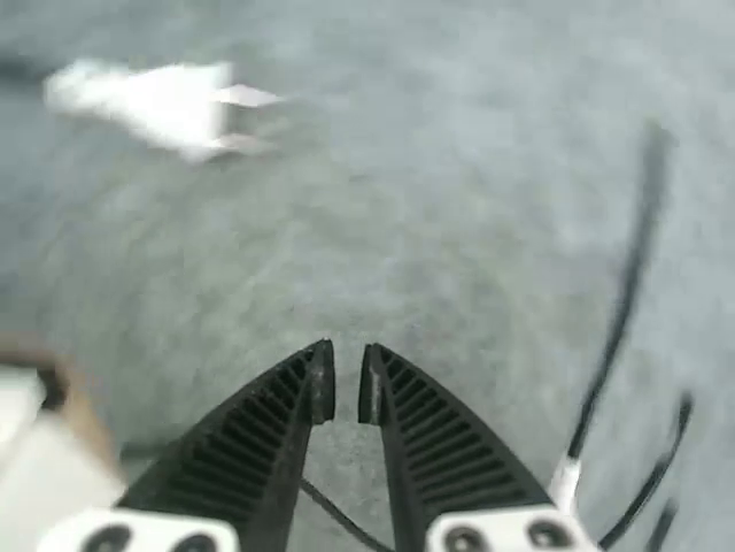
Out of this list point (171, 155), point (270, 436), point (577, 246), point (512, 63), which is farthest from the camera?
point (577, 246)

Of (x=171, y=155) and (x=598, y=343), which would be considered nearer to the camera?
(x=171, y=155)

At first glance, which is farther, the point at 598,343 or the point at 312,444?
the point at 598,343

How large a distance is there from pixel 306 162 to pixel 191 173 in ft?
0.110

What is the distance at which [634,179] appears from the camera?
19.4 cm

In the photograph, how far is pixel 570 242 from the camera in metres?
0.194

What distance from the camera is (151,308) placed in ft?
0.522

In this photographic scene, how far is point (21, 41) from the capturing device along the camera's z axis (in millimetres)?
132

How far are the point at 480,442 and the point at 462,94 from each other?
0.115 meters

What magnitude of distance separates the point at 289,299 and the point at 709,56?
0.175 m

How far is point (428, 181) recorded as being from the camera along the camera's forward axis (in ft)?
0.565

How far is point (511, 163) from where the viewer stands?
0.179 m

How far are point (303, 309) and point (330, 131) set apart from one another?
2.29 inches

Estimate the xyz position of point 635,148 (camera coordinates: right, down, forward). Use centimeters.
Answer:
(9.4, -4.7, 19.1)

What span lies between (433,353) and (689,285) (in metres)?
0.114

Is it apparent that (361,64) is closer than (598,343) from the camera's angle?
Yes

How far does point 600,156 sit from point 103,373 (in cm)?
18.2

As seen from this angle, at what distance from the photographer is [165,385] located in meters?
0.168

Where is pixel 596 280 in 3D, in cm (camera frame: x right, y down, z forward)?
(8.4, 0.1, 20.2)

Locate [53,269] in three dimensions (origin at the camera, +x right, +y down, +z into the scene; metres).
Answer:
(-0.093, -0.002, 0.149)

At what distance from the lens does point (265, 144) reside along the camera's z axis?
0.508 feet

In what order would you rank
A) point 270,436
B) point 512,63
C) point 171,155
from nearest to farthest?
point 270,436 < point 171,155 < point 512,63

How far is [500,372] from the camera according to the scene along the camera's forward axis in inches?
7.97
